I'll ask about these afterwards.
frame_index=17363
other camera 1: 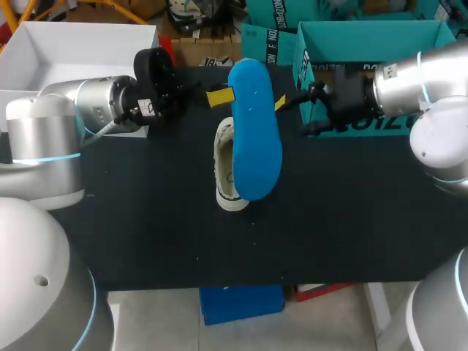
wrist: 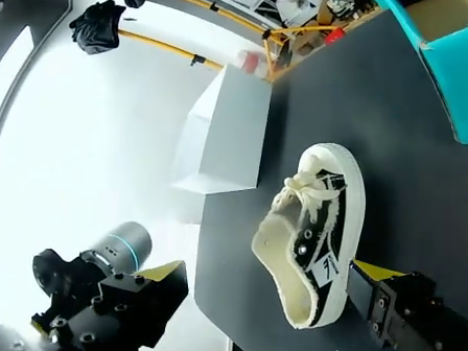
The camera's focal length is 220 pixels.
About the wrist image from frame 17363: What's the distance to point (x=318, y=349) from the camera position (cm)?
22.9 centimetres
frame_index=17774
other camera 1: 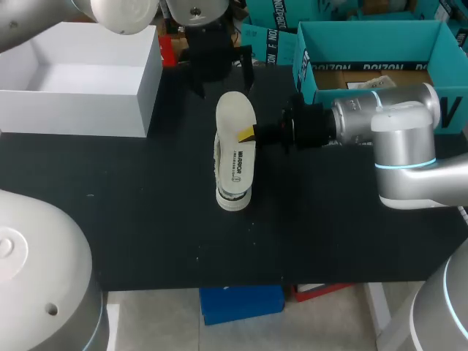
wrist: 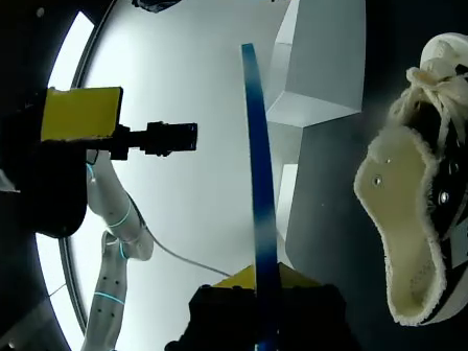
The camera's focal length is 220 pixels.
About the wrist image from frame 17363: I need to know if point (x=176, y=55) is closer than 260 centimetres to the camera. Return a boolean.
True
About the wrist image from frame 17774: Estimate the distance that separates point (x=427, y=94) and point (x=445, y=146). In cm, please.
4.2 centimetres
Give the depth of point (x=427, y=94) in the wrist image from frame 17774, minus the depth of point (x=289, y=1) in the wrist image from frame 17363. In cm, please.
-166.2 centimetres
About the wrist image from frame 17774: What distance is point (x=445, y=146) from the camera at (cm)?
7.4 centimetres
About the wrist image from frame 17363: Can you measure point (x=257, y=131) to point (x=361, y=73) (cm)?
28.3 centimetres
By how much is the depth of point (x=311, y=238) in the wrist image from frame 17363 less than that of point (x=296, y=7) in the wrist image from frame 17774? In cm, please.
18.5 centimetres
